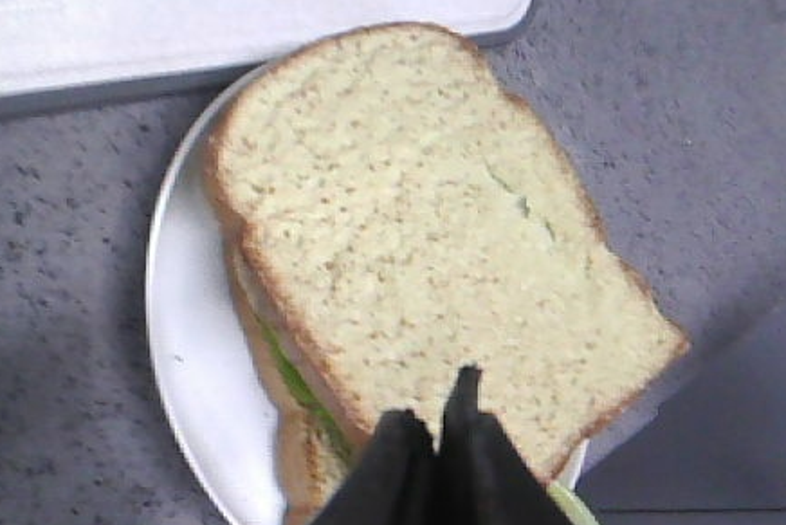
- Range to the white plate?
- About 25.9 centimeters.
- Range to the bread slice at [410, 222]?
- About 25.2 centimeters.
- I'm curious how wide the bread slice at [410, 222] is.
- About 13.9 centimeters.
